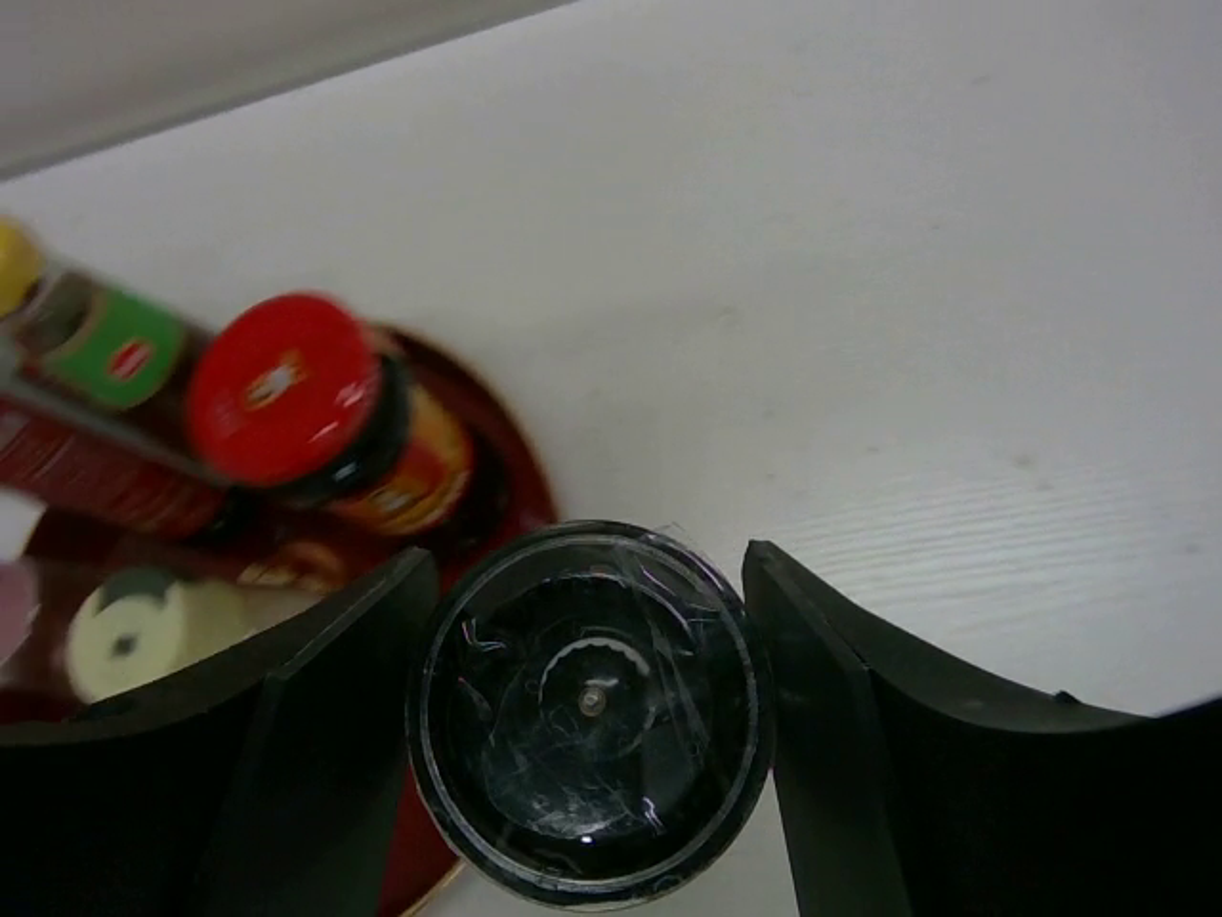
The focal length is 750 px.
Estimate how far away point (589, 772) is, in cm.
11.3
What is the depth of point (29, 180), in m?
0.53
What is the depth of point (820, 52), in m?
0.41
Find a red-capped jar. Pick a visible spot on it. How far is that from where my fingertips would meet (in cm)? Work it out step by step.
Where the fingertips would meet: at (589, 562), depth ≈ 14.9 cm
Red-capped jar: at (308, 411), depth ≈ 23.6 cm
Forward = object depth - fingertip depth = 23.6 - 14.9 = 8.7 cm
Right of the fingertips ≈ -9.1 cm
Down from the fingertips ≈ -3.6 cm
Total distance = √(forward² + right² + down²) = √(8.7² + (-9.1)² + (-3.6)²) = 13.1 cm
